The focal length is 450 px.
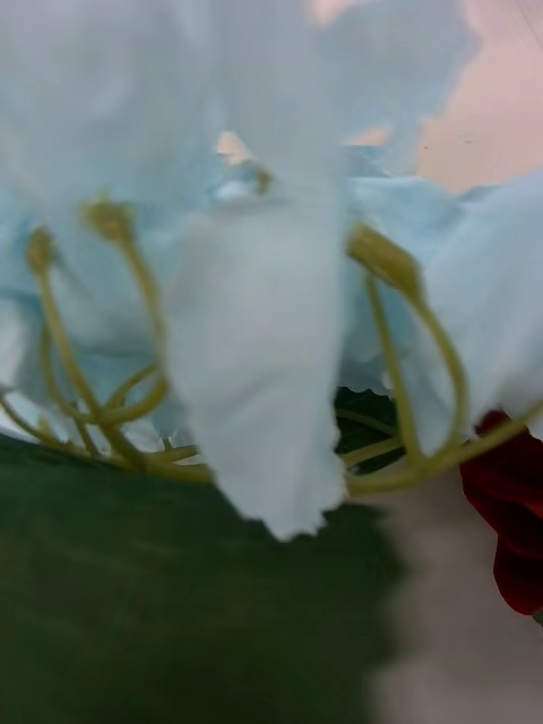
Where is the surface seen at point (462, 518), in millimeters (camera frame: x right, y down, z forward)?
(58, 47, 133)

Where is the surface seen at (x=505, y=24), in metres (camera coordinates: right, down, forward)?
(0.092, -0.132, 0.171)

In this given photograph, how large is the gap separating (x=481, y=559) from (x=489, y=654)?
0.025 metres

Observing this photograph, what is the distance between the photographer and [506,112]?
0.533ft

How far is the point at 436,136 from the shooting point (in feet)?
0.538

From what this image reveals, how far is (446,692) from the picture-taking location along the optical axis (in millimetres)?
123

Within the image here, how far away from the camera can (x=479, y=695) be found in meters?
0.123

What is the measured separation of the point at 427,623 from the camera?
0.419 feet

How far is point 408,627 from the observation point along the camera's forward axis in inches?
5.03

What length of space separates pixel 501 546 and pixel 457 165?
0.421ft

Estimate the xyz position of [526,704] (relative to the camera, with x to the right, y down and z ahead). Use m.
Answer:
(0.071, 0.094, 0.121)

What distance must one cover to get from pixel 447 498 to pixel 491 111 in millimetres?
141

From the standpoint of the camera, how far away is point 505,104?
0.536 ft

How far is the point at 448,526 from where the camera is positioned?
0.133 meters

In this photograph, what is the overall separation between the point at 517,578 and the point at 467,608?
25 millimetres

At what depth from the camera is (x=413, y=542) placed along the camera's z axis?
0.133 m
